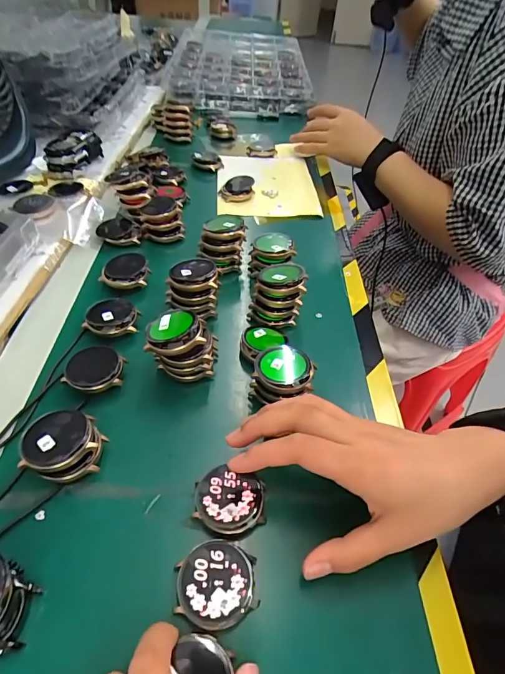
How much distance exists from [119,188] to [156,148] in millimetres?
189

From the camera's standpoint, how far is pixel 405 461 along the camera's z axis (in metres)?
0.232

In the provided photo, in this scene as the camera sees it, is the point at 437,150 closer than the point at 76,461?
No

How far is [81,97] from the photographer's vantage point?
2.092ft

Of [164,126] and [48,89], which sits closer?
[48,89]

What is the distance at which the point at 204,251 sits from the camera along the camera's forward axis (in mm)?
427

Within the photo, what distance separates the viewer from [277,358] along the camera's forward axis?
310 mm

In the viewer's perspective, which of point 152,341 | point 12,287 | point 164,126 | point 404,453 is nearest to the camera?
point 404,453

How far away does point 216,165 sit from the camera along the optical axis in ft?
2.021

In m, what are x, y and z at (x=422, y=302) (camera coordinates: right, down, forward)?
(0.296, -0.059, 0.687)

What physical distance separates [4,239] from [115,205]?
142 millimetres

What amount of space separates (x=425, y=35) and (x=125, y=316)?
771mm

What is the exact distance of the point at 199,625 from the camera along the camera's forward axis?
0.213 meters

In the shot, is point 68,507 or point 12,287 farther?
point 12,287

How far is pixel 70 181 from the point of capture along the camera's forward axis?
0.533m

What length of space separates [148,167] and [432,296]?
512mm

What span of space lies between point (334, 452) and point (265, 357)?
103 mm

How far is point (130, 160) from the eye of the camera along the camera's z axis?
61.9 centimetres

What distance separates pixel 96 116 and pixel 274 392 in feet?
1.802

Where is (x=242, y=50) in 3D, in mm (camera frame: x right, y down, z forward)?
(-28, -770, 1061)

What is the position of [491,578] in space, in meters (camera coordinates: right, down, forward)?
(0.211, 0.212, 0.347)

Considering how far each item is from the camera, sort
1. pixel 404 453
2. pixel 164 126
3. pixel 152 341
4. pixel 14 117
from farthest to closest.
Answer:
1. pixel 164 126
2. pixel 14 117
3. pixel 152 341
4. pixel 404 453

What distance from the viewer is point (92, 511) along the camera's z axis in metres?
0.261
